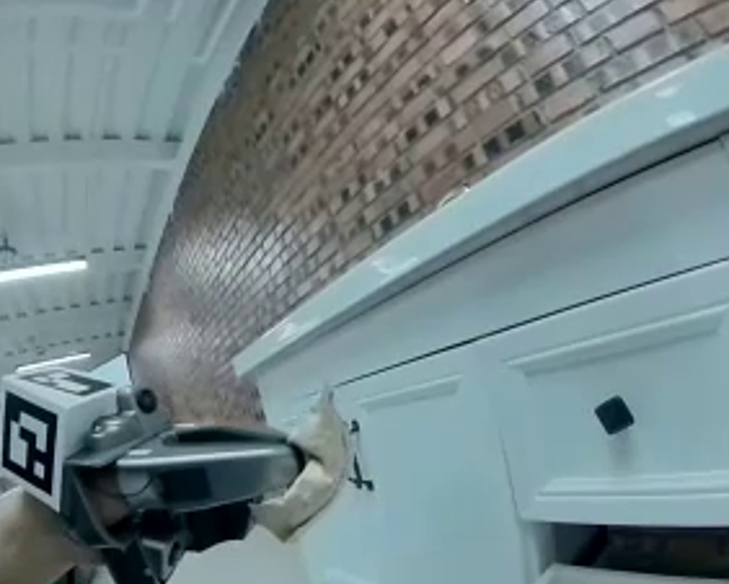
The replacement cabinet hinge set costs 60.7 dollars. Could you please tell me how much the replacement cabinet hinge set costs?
60.7 dollars
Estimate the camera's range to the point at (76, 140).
~2.65m.
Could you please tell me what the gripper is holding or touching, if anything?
The gripper is holding a crumpled, beige piece of what looks like cloth.
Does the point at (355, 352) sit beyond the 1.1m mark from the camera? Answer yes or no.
No.
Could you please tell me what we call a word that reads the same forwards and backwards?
A palindrome
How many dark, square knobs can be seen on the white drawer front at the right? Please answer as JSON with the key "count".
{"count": 1}
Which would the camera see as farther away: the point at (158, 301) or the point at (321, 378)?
The point at (158, 301).
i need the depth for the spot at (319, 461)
~0.19m.
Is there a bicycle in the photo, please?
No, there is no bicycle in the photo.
